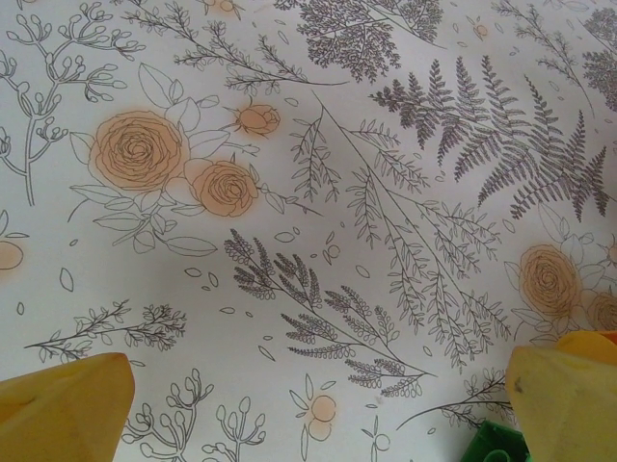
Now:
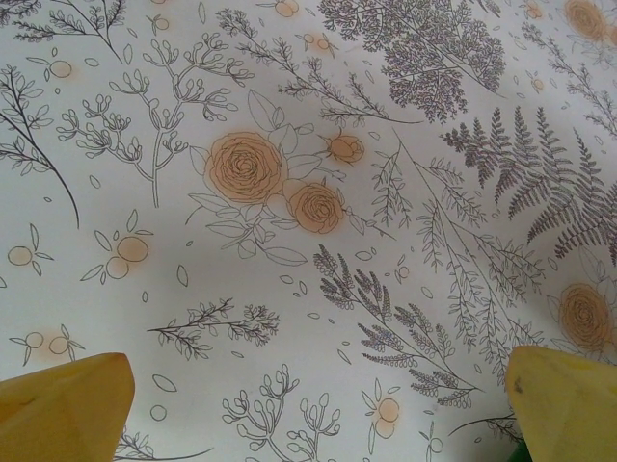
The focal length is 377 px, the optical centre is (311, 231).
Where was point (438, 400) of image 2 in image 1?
[382, 392]
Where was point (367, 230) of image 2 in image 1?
[288, 208]
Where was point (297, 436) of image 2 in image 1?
[214, 449]
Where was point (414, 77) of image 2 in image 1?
[336, 34]
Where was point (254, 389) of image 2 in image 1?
[159, 401]
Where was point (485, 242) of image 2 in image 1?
[429, 208]
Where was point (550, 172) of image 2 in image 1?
[501, 125]
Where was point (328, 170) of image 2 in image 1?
[238, 145]
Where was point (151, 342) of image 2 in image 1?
[31, 359]
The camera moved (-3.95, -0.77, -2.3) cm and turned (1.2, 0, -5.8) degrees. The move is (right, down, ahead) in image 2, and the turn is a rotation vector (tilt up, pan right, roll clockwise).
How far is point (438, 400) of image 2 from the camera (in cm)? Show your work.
In image 1: (382, 392)
Lens distortion: small
Without the rotation = (382, 392) rotated by (-1.2, 0, 5.8) degrees = (365, 408)
Shift in x = 365 − 438 = -73 px
Pixels from centre = 365 − 311 = 54 px
Depth = (focal length × move right − pixels from centre × move ahead) ÷ shift = (377 × (-3.95) − 54 × (-2.3)) ÷ (-73) = (-1489.15 − (-124.2)) ÷ (-73) = -1364.95 ÷ (-73) = 18.7 cm
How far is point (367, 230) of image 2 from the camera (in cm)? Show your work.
In image 1: (288, 208)
Lens distortion: small
Without the rotation = (288, 208) rotated by (-1.2, 0, 5.8) degrees = (290, 214)
Shift in x = 290 − 367 = -77 px
Pixels from centre = 290 − 311 = -21 px
Depth = (focal length × move right − pixels from centre × move ahead) ÷ shift = (377 × (-3.95) − (-21) × (-2.3)) ÷ (-77) = (-1489.15 − 48.3) ÷ (-77) = -1537.45 ÷ (-77) = 20.0 cm
